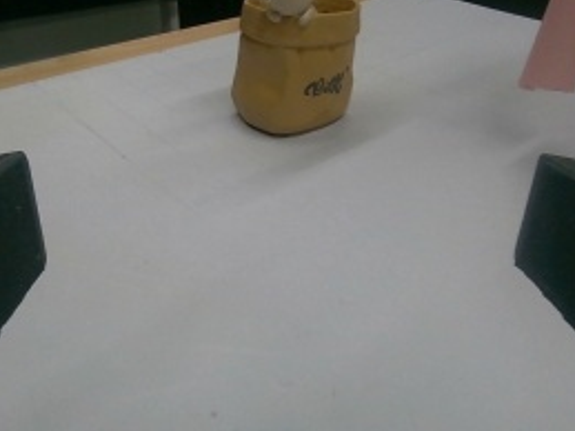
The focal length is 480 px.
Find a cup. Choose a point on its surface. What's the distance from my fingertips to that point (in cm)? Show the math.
Where the fingertips would meet: at (277, 179), depth: about 10.8 cm
Cup: at (296, 67), depth: about 29.6 cm
Ahead = object depth - fingertip depth = 29.6 - 10.8 = 18.8 cm
Right of the fingertips: about 2.0 cm
Down from the fingertips: about -7.7 cm
Straight-line distance = sqrt(ahead^2 + right^2 + down^2) = sqrt(18.8^2 + 2.0^2 + (-7.7)^2) = 20.4 cm
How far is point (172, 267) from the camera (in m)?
0.220
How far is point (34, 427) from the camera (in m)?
0.158
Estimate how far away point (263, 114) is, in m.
0.316
